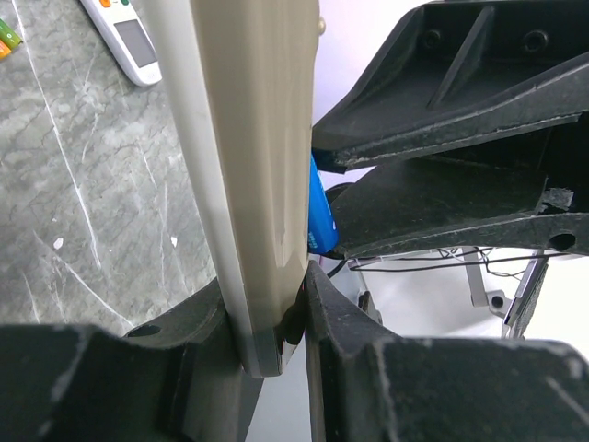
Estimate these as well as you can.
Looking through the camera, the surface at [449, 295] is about 919 millimetres away.
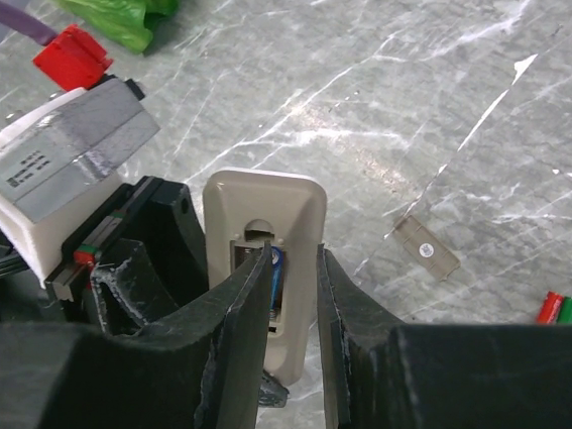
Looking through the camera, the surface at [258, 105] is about 380 millimetres away.
